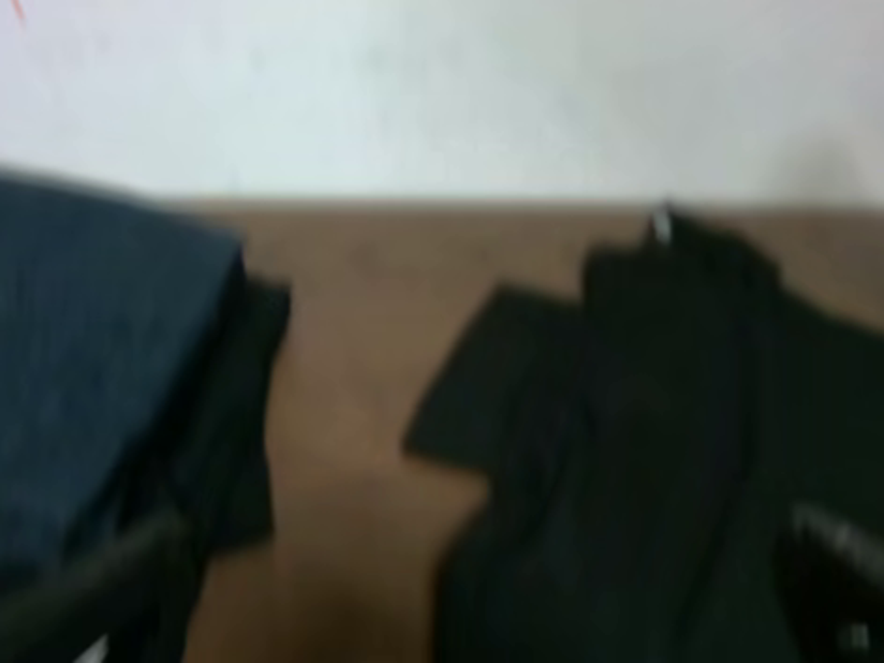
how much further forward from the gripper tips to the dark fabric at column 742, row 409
Around 0.320 m

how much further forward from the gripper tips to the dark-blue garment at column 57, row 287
Around 0.211 m

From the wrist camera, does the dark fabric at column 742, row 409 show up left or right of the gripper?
Right

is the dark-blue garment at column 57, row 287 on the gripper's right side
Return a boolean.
False

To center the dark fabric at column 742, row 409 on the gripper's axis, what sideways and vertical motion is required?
Right by 0.193 m, then down by 0.189 m

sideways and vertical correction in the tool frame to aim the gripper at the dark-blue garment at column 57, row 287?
Left by 0.219 m, then down by 0.044 m

